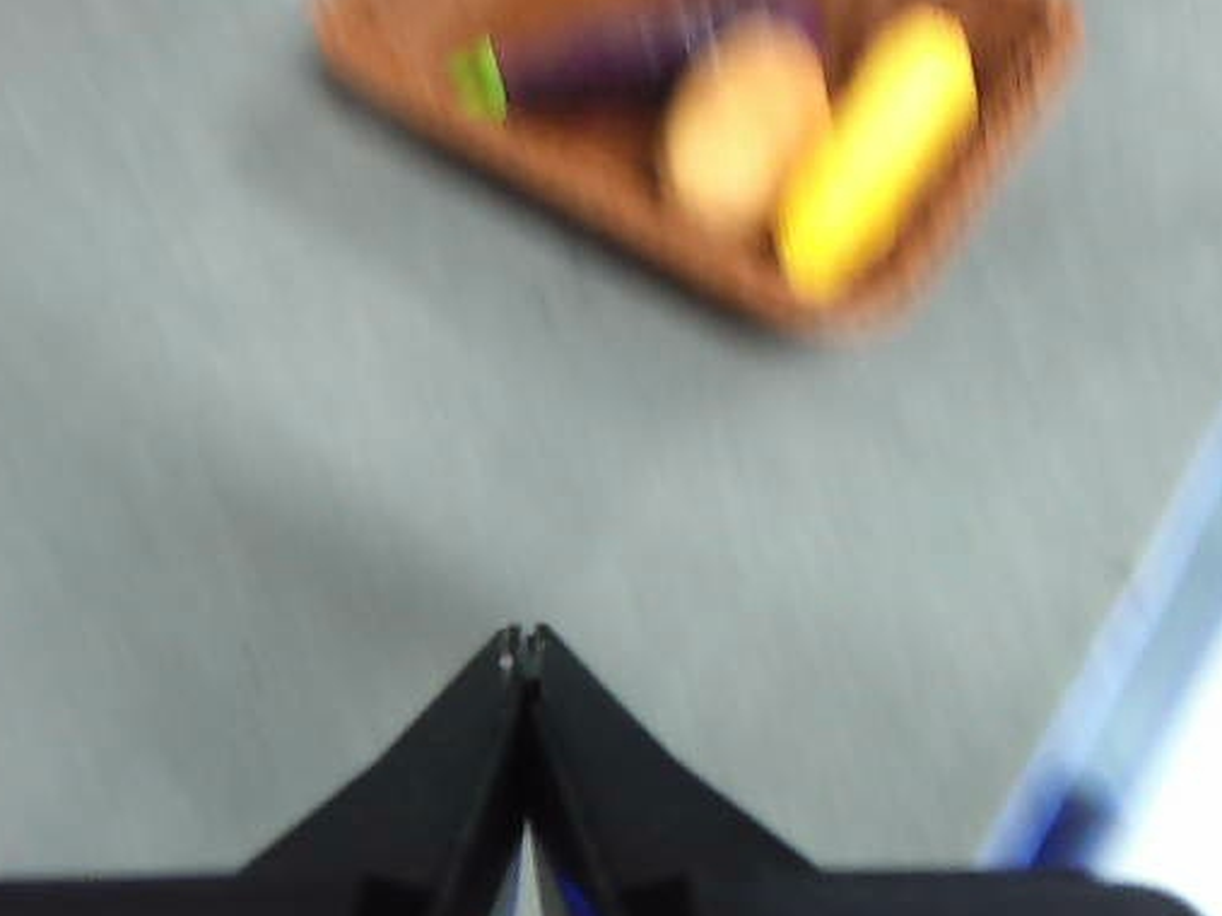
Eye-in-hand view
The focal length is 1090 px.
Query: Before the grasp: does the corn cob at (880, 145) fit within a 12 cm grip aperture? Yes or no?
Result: yes
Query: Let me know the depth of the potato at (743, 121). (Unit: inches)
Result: I'd estimate 17.7 in.
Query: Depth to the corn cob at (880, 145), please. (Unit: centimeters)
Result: Approximately 43.9 cm.
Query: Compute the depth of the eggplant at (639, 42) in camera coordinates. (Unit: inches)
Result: Roughly 19.5 in from the viewpoint.
